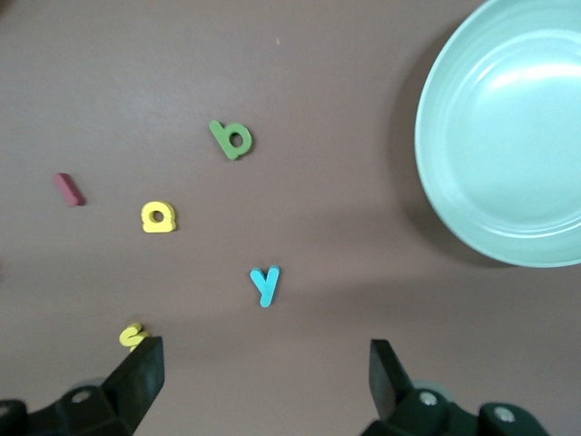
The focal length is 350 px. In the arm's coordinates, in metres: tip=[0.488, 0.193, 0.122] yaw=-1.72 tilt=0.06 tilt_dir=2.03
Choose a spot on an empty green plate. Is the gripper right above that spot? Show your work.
Empty green plate: pixel (508, 137)
Where the gripper would land: (285, 268)
Error right in the image ≈ 0.170 m
Error up in the image ≈ 0.103 m
Image right, in the arm's axes = (cos(yaw), sin(yaw)) = (cos(-1.72), sin(-1.72)) = (-0.149, -0.989)
Image up, in the arm's axes = (-sin(yaw), cos(yaw)) = (0.989, -0.149)
Move = error right × image right + error up × image up = 0.170 × (-0.149, -0.989) + 0.103 × (0.989, -0.149) = (0.077, -0.183) m
Target = tip + move = (0.488, 0.193) + (0.077, -0.183) = (0.565, 0.010) m
Length of the move = √(0.077² + (-0.183)²) = 0.199 m
Lined up (within 0.02 m)? 0.199 ≥ 0.02, so no
